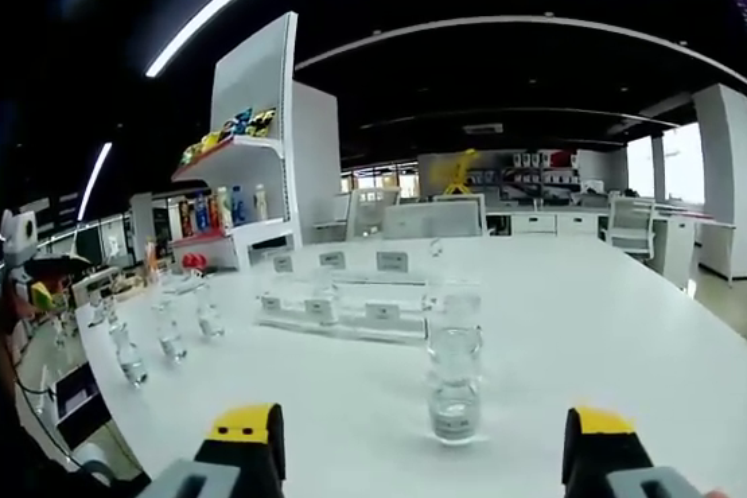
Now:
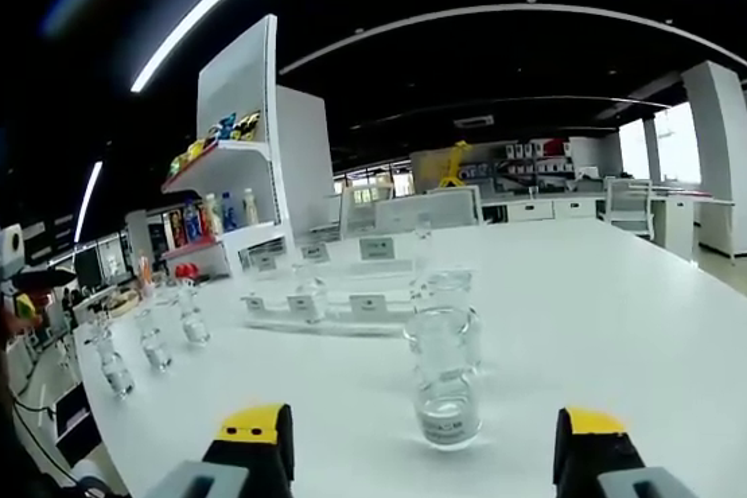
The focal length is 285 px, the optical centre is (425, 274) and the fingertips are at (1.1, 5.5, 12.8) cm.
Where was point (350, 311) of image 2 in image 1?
[364, 317]
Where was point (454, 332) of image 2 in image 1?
[468, 350]
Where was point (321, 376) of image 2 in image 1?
[337, 375]
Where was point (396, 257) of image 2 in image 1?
[409, 271]
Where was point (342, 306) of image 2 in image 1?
[356, 311]
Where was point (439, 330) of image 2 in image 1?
[456, 347]
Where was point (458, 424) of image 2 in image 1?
[465, 423]
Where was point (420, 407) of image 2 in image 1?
[433, 407]
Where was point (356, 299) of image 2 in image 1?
[371, 307]
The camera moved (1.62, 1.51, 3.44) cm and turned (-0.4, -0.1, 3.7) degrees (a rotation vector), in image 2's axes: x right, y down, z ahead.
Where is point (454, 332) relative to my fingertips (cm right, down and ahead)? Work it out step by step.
Same point in image 1: (468, 350)
Lens distortion: small
Corrected for the turn = (468, 350) rotated by (0.4, 0.1, -3.7) degrees = (473, 345)
Disparity in x = 473 - 454 = 19 px
Pixels from centre = 473 - 425 = 48 px
Depth = (focal length * move right - pixels from centre * move ahead) / disparity = (285 * 1.62 - 48 * 3.44) / 19 = (461.7 - 165.12) / 19 = 296.58 / 19 = 15.6 cm
Right of the camera: about 1.7 cm
Down from the camera: about 3.3 cm
Offset = (right, down, depth) - fingertips = (1.7, 3.3, 15.6) - (1.1, 5.5, 12.8) = (0.6, -2.2, 2.8) cm
Would the fingertips close on that exact spot? no
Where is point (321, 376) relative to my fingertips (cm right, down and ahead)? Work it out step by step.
Same point in image 1: (337, 375)
Lens distortion: too large to triangulate
Depth by eye: about 27.0 cm
Right of the camera: about -10.9 cm
Down from the camera: about 10.6 cm
Offset = (right, down, depth) - fingertips = (-10.9, 10.6, 27.0) - (1.1, 5.5, 12.8) = (-12.0, 5.1, 14.2) cm
Would the fingertips close on that exact spot? no
